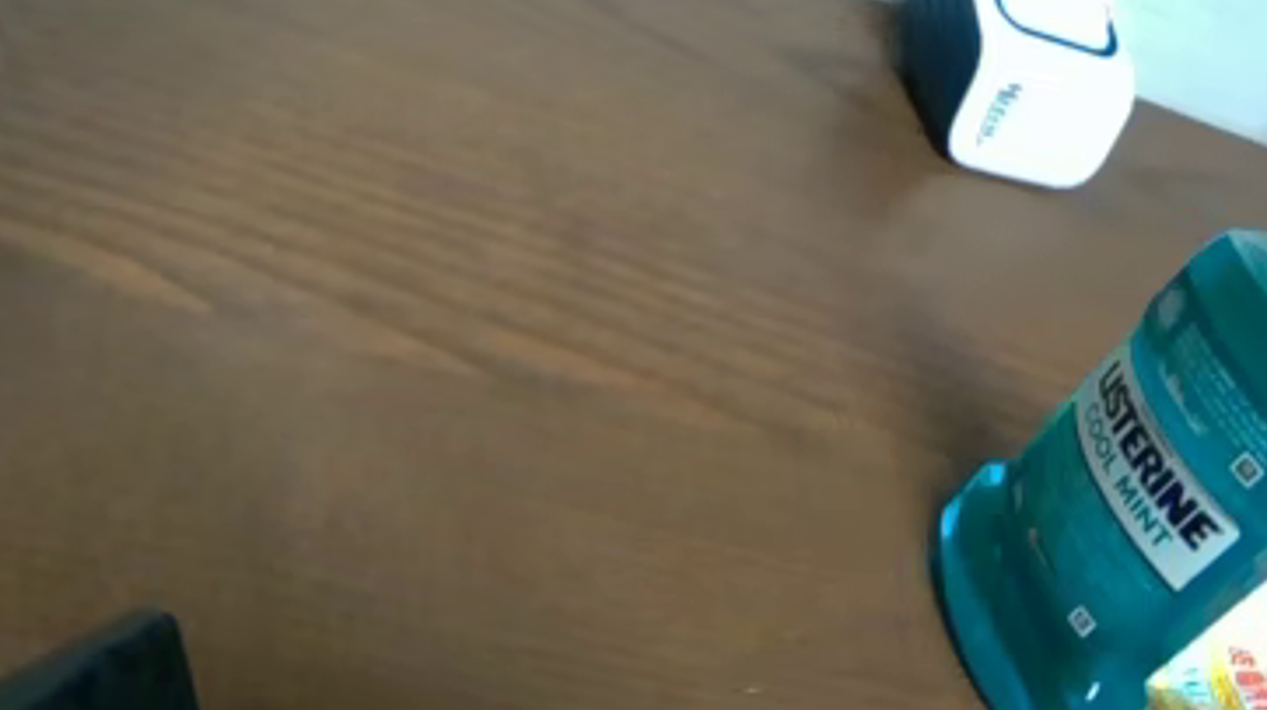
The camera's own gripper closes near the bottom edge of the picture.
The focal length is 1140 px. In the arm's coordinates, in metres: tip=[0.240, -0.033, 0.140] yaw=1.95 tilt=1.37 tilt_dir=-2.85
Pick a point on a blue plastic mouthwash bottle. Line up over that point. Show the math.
Blue plastic mouthwash bottle: pixel (1237, 431)
Where the gripper would land: below the image
Offset right in the image ≈ 0.136 m
Offset up in the image ≈ 0.117 m
Image right, in the arm's axes = (cos(yaw), sin(yaw)) = (cos(1.95), sin(1.95)) = (-0.370, 0.929)
Image up, in the arm's axes = (-sin(yaw), cos(yaw)) = (-0.929, -0.370)
Move = offset right × image right + offset up × image up = 0.136 × (-0.370, 0.929) + 0.117 × (-0.929, -0.370) = (-0.159, 0.083) m
Target = tip + move = (0.240, -0.033) + (-0.159, 0.083) = (0.081, 0.050) m
Distance to move = √((-0.159)² + 0.083²) = 0.179 m
Lined up before the move (within 0.02 m)? 0.179 ≥ 0.02, so no
